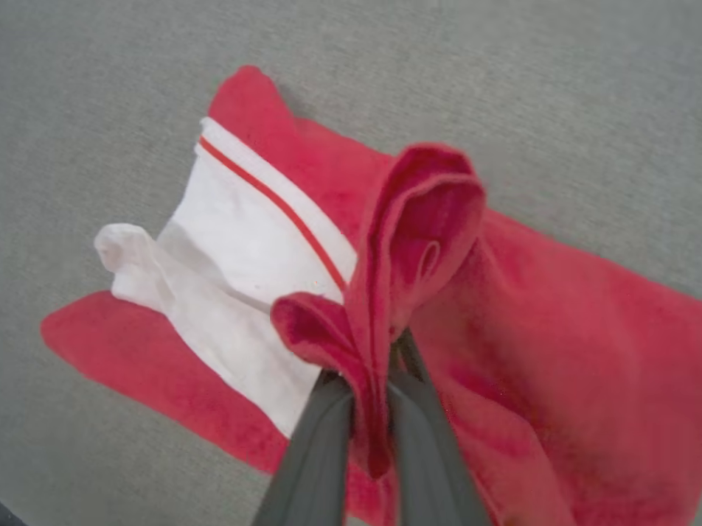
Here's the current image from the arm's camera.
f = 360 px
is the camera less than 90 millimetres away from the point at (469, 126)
No.

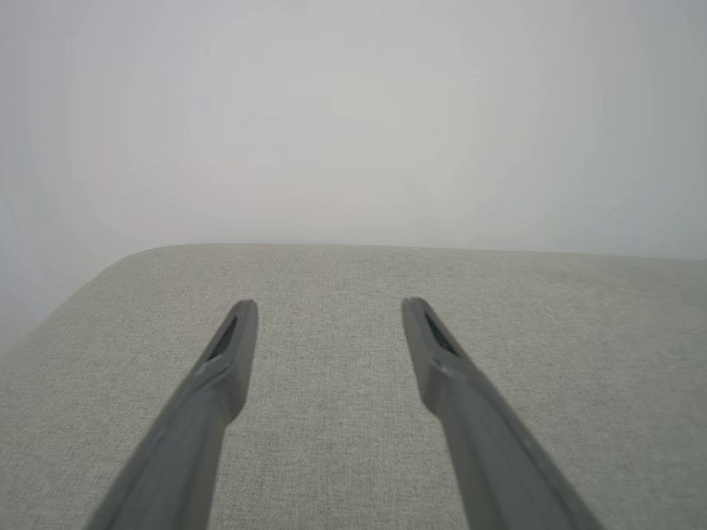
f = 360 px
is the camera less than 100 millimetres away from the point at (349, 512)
No.

